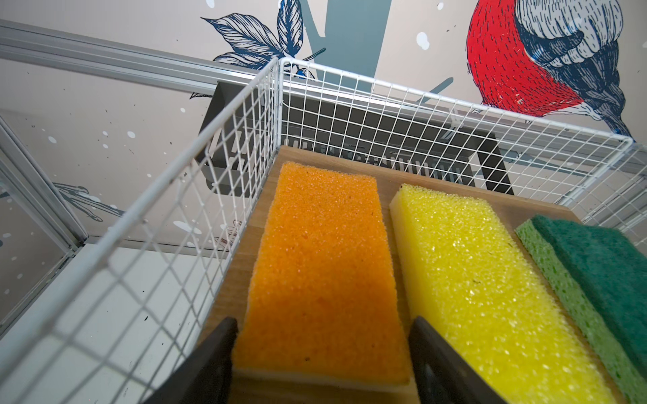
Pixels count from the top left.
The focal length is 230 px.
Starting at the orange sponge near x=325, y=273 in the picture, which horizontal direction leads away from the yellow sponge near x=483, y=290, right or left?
Left.
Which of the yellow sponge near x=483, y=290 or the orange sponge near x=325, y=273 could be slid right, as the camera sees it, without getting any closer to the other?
The yellow sponge.
